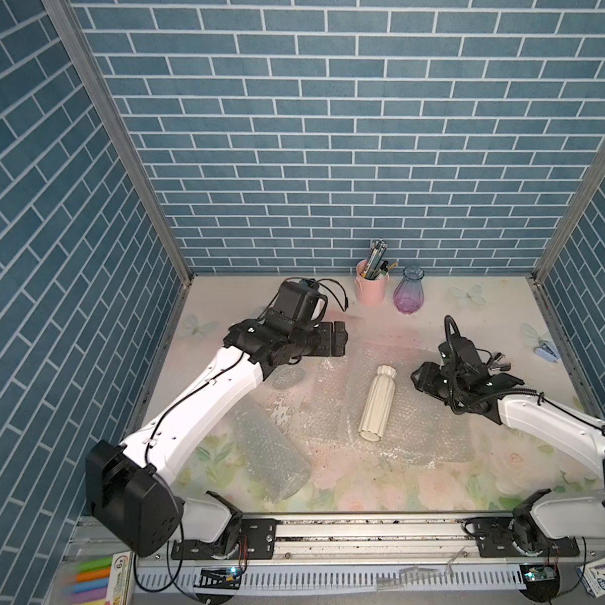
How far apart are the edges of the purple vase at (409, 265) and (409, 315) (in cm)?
15.1
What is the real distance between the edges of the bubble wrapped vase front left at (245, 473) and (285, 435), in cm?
11.6
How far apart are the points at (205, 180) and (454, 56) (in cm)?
67.6
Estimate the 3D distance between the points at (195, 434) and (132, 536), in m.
0.123
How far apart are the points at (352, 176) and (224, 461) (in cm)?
78.0
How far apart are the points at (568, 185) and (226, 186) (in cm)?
94.4
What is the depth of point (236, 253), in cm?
120.5
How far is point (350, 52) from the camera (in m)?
0.777
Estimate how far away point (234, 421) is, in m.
0.849
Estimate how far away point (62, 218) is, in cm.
73.2
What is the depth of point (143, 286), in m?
1.032
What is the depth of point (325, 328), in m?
0.693
